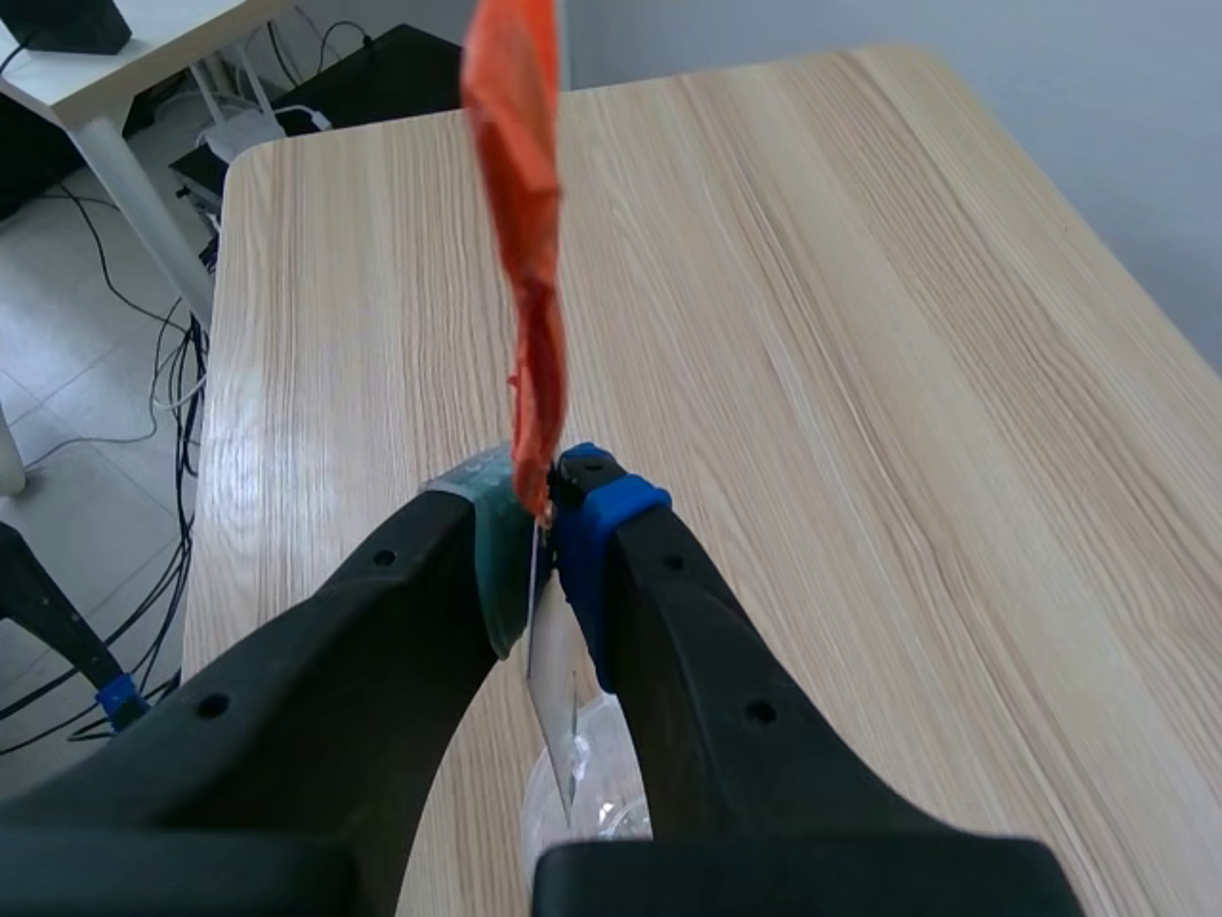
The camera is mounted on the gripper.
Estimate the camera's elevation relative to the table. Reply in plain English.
The camera is at 35.8cm.
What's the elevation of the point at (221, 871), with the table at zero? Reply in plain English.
Its height is 30.7cm.
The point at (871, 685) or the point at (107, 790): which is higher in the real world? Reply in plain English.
The point at (107, 790) is higher.
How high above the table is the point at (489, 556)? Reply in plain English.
It's 26.2cm up.
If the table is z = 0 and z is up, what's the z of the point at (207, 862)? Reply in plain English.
Its height is 30.7cm.
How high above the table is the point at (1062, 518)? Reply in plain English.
Its height is 0.0cm.
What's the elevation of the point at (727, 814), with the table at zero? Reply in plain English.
It's 29.5cm up.
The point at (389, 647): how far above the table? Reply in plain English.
It's 27.9cm up.
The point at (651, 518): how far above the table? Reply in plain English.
Its height is 26.9cm.
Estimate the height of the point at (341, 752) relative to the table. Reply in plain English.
It's 28.0cm up.
